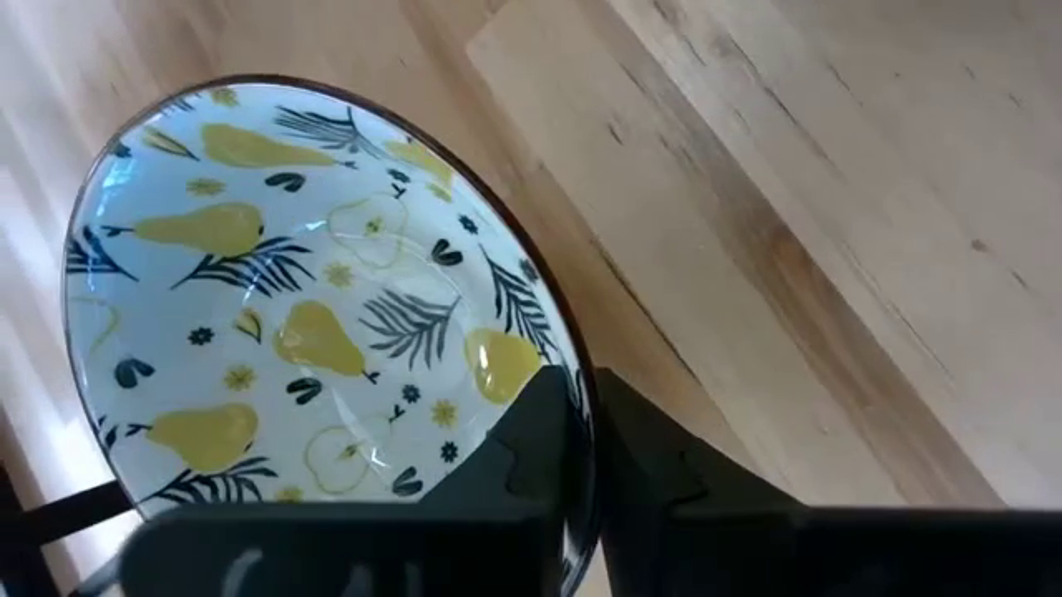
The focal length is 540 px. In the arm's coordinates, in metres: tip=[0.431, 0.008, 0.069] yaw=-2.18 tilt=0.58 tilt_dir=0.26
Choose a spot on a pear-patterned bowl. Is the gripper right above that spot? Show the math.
Pear-patterned bowl: at (316, 332)
Going straight down, the gripper lands at: (643, 374)
Offset right in the image ≈ -0.084 m
Offset up in the image ≈ 0.012 m
Image right, in the arm's axes = (cos(yaw), sin(yaw)) = (cos(-2.18), sin(-2.18)) = (-0.572, -0.820)
Image up, in the arm's axes = (-sin(yaw), cos(yaw)) = (0.820, -0.572)
Move = offset right × image right + offset up × image up = -0.084 × (-0.572, -0.820) + 0.012 × (0.820, -0.572) = (0.058, 0.062) m
Goal = tip + move = (0.431, 0.008) + (0.058, 0.062) = (0.489, 0.070) m
Distance to move = √(0.058² + 0.062²) = 0.085 m
Lined up (within 0.02 m)? 0.085 ≥ 0.02, so no
